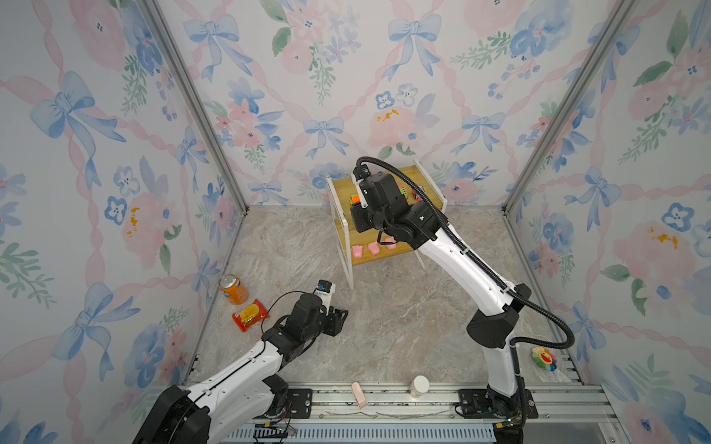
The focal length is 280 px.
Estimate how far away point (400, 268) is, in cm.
103.7
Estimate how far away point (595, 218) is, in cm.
80.3
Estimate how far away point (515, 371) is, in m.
0.605
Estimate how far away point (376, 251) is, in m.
0.856
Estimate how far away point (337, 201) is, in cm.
74.3
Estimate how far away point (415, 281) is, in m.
0.999
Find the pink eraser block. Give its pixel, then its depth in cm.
(357, 389), 75.4 cm
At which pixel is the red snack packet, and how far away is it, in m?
(252, 315), 0.881 m
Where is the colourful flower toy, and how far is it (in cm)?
(546, 360), 81.1 cm
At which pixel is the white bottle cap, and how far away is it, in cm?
(420, 385), 71.7 cm
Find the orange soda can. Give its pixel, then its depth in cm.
(233, 287), 86.7 cm
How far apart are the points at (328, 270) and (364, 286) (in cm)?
14.8
